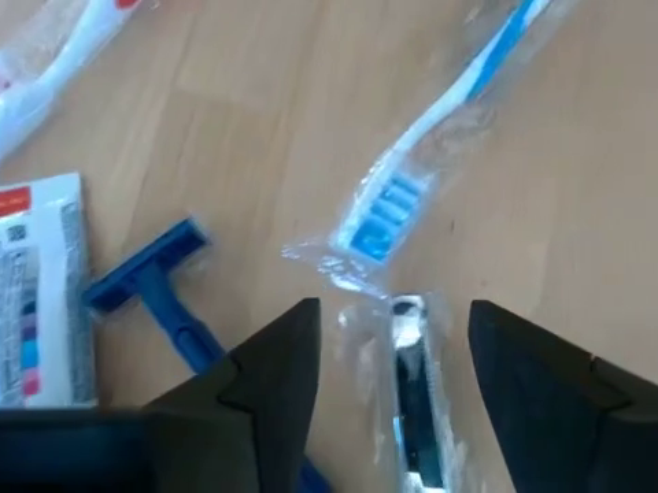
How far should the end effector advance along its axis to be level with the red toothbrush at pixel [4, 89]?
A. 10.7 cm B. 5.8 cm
B.
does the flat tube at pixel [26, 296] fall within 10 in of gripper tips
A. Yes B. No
A.
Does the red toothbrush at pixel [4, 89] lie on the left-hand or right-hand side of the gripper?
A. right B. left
B.
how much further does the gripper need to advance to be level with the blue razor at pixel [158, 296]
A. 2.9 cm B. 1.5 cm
A.
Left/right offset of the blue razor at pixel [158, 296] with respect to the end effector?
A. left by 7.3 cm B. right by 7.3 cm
A.
